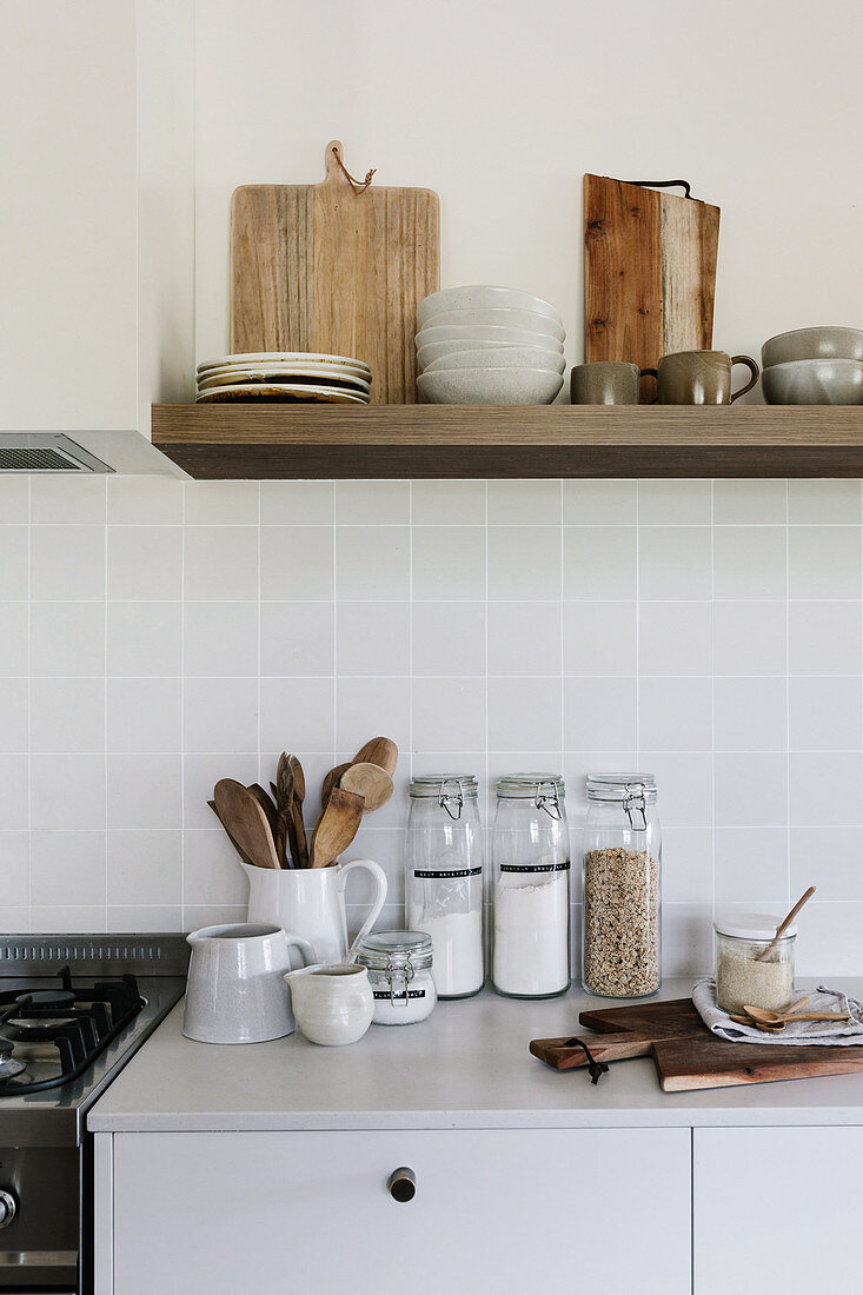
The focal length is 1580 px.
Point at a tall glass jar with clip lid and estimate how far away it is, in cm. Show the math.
Position in the image: (446, 880)
Opposite edges: (438, 776), (456, 996)
Span in pixels = sqrt((456 - 438)^2 + (996 - 776)^2) = 221 px
True span: about 28.2 cm
Depth = focal length * true span / span in pixels = 1580 * 28.2 / 221 = 201.6 cm
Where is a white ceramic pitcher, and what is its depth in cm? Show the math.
Position in the image: (312, 903)
Opposite edges: (249, 891), (378, 915)
Span in pixels = sqrt((378 - 249)^2 + (915 - 891)^2) = 131 px
True span: about 16.3 cm
Depth = focal length * true span / span in pixels = 1580 * 16.3 / 131 = 196.6 cm
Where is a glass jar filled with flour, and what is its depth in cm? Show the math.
Position in the image: (530, 888)
Opposite edges: (530, 774), (530, 996)
Span in pixels = 996 - 774 = 222 px
True span: about 28.2 cm
Depth = focal length * true span / span in pixels = 1580 * 28.2 / 222 = 200.7 cm
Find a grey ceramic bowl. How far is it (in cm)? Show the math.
Position in the image: (490, 386)
Opposite edges: (417, 386), (562, 386)
Span in pixels = 562 - 417 = 145 px
True span: about 17.1 cm
Depth = focal length * true span / span in pixels = 1580 * 17.1 / 145 = 186.3 cm
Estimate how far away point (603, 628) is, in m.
2.113
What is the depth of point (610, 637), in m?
2.113
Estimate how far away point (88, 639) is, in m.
2.093
